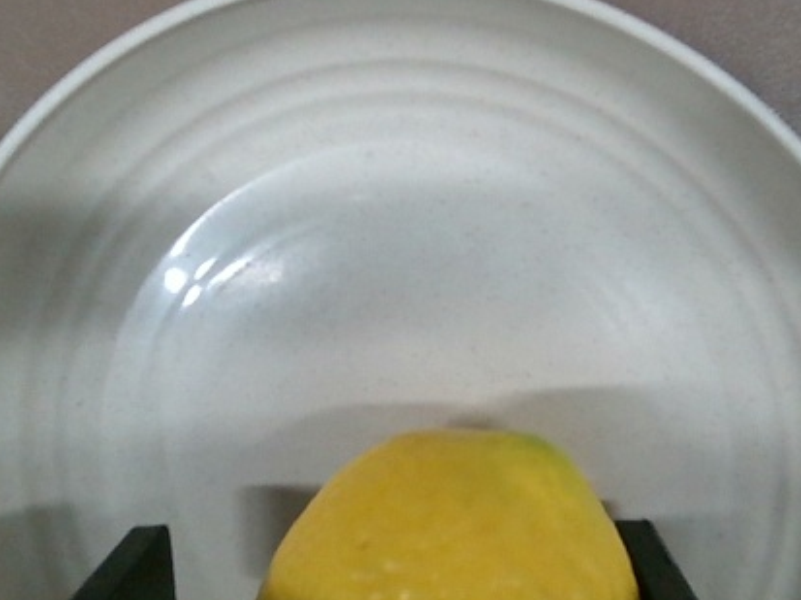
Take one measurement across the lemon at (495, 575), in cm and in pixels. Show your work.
True size ≈ 5.7 cm
Opposite edges: (268, 575), (631, 575)
Size in pixels = 631 − 268 = 363 px
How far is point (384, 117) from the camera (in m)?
0.14
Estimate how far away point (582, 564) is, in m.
0.11
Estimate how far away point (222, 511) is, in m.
0.16
